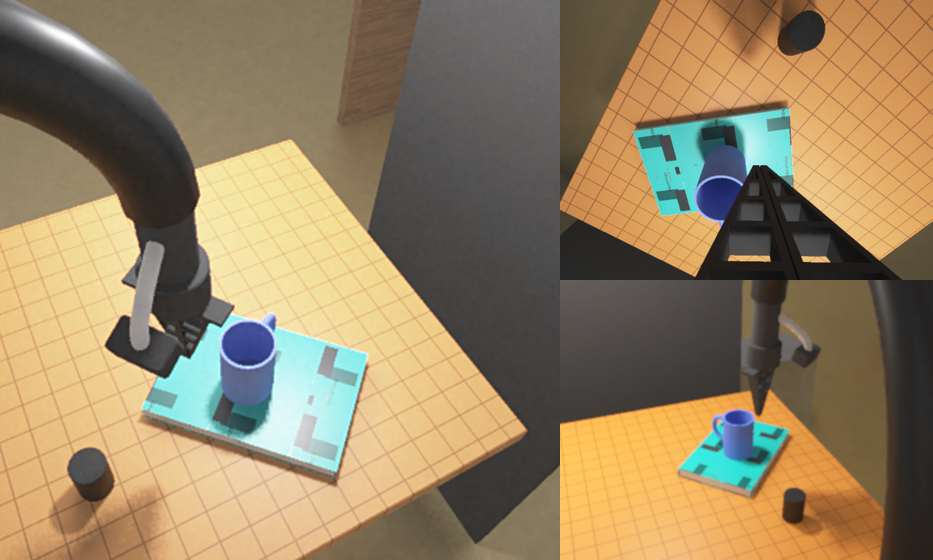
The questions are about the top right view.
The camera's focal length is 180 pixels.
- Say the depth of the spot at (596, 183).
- 316 mm
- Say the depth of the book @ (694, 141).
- 279 mm
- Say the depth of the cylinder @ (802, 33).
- 204 mm
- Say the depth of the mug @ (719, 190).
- 277 mm
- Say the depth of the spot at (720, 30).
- 243 mm
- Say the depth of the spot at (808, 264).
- 65 mm
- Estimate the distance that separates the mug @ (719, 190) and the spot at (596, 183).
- 242 mm
